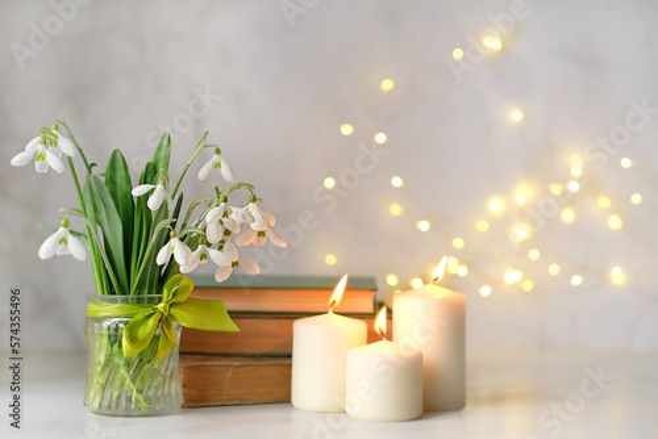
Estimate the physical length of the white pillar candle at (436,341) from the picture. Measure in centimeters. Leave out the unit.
10.0
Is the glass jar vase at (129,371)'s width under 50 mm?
no
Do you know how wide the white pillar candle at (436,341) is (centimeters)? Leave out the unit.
5.5
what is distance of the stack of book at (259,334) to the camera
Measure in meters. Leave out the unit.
1.008
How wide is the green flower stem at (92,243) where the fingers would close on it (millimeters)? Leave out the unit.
3
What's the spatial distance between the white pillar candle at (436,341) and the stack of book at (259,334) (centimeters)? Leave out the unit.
14.3
